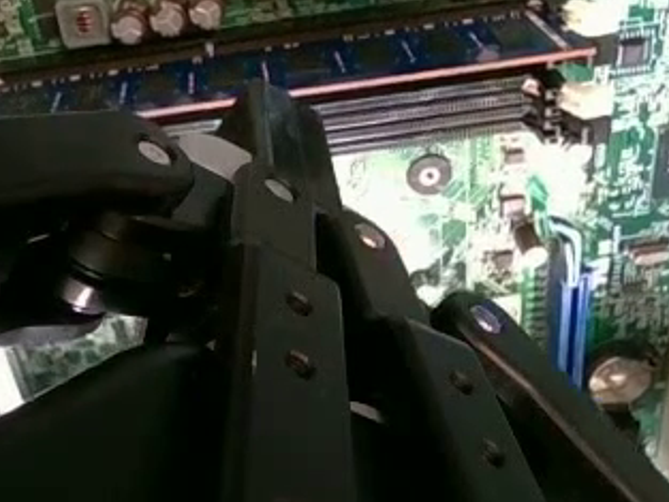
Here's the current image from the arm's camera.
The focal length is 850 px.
The surface at (313,99) has a depth from the camera of 0.20 m.
The surface at (127,26) lies at roughly 0.18 m from the camera.
The Euclidean distance from the surface at (623,20) to the surface at (462,50) measures 0.06 m.
The surface at (127,26) and the surface at (278,236) are 0.09 m apart.
